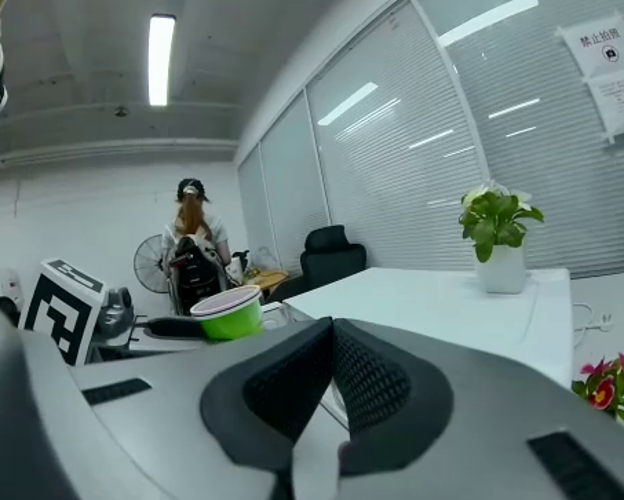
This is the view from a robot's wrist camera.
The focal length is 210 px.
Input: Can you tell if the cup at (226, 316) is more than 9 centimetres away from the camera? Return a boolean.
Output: true
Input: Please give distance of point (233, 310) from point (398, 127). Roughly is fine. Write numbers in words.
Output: one hundred twenty-two centimetres
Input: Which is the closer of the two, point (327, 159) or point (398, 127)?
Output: point (398, 127)
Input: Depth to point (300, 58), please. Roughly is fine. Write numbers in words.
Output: one hundred forty-six centimetres
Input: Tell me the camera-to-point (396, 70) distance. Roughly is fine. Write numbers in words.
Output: eighty-six centimetres
